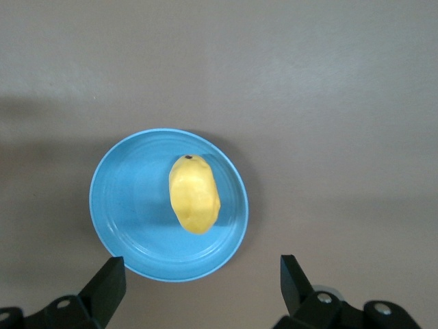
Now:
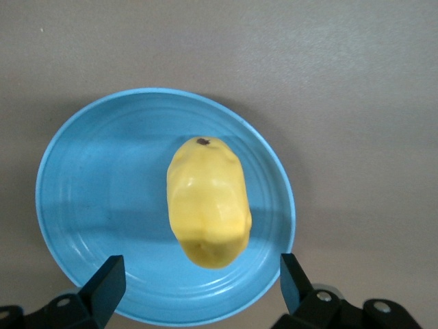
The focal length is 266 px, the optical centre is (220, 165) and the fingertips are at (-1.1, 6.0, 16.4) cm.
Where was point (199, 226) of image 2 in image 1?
[187, 203]
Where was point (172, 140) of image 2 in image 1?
[171, 158]
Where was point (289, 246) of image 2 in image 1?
[246, 220]
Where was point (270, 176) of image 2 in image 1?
[232, 177]
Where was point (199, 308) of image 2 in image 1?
[193, 270]
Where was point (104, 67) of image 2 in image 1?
[130, 116]
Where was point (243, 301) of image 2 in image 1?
[221, 261]
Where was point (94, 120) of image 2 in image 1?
[125, 148]
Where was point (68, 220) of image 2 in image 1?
[107, 212]
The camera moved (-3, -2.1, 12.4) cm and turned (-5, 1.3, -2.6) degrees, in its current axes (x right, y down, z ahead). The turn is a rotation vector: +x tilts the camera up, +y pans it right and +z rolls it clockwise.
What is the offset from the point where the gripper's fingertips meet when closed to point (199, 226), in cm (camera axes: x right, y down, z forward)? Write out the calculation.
In image 1: (187, 203)
Lens distortion: small
Corrected for the turn = (187, 203) rotated by (5, -1.3, 2.6) degrees = (180, 178)
Disparity in y = 178 - 226 = -48 px
Pixels from centre = 178 - 165 = 13 px
Depth = (focal length * move down - pixels from centre * move ahead) / disparity = (266 * (-2.1) - 13 * 12.4) / (-48) = (-558.6 - 161.2) / (-48) = -719.8 / (-48) = 15.0 cm
Right of the camera = (x - centre x) * depth / focal length = (199 - 220) * 15.0 / 266 = -1.2 cm
Down from the camera = (y - centre y) * depth / focal length = (226 - 165) * 15.0 / 266 = 3.4 cm
Offset = (right, down, depth) - fingertips = (-1.2, 3.4, 15.0) - (-1.1, 6.0, 16.4) = (-0.1, -2.6, -1.4) cm
Would closing now pinch that exact spot? no
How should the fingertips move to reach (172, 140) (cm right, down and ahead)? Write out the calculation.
In image 1: (171, 158)
Lens distortion: small
Corrected for the turn = (171, 158) rotated by (5, -1.3, 2.6) degrees = (165, 132)
Disparity in y = 132 - 140 = -8 px, too small to triangulate
Estimated depth ~ 20.2 cm
Right of the camera = (x - centre x) * depth / focal length = (172 - 220) * 20.2 / 266 = -3.6 cm
Down from the camera = (y - centre y) * depth / focal length = (140 - 165) * 20.2 / 266 = -1.9 cm
Offset = (right, down, depth) - fingertips = (-3.6, -1.9, 20.2) - (-1.1, 6.0, 16.4) = (-2.5, -7.9, 3.8) cm
Would closing now pinch that exact spot? no
